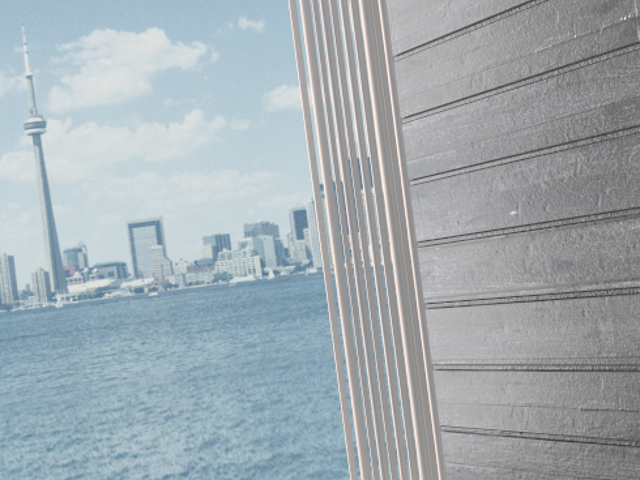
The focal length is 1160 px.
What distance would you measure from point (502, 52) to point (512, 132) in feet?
0.47

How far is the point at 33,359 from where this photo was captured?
31.3 m

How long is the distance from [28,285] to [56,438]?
4291mm

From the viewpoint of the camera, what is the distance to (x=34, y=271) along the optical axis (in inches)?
1237

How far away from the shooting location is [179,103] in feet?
104

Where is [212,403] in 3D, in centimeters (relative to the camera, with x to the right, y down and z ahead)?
(-295, 448, 3139)

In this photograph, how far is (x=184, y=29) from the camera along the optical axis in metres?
31.7

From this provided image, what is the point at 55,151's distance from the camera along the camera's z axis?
3154 centimetres

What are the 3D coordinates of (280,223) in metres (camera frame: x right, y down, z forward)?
(-1.09, -0.43, 31.59)

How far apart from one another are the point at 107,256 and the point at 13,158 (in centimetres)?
369

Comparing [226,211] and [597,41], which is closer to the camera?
[597,41]

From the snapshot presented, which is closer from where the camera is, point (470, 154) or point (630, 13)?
point (630, 13)

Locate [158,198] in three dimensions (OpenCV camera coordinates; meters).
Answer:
(-4.39, -1.11, 31.55)

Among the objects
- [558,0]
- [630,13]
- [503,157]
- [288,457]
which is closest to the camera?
[630,13]

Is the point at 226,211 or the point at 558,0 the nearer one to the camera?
the point at 558,0

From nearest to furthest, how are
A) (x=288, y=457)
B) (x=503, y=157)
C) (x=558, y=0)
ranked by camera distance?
1. (x=558, y=0)
2. (x=503, y=157)
3. (x=288, y=457)

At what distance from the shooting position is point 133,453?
31303mm

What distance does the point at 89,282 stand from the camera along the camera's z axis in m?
31.4

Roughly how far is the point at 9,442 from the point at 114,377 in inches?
134

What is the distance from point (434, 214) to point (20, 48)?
101 feet

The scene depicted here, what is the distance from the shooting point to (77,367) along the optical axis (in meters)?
31.4

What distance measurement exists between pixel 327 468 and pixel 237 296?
5.32 m

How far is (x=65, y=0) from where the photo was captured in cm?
3168
